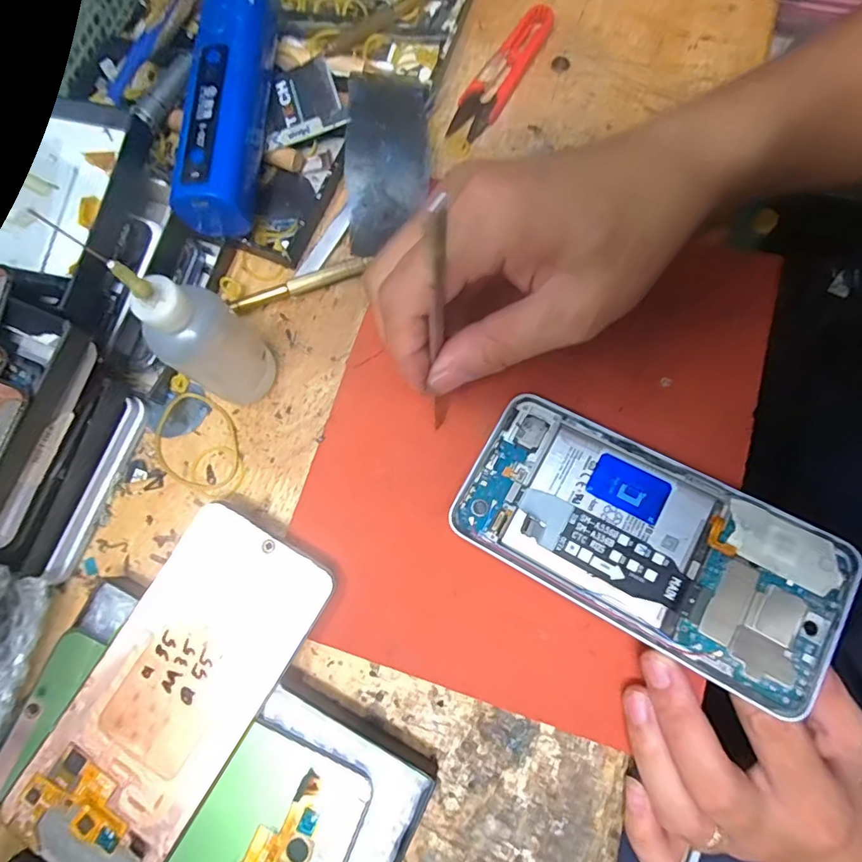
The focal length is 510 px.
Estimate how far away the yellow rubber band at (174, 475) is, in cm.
26.8
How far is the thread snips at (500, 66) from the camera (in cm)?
30.4
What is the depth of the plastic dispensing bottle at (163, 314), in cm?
21.9
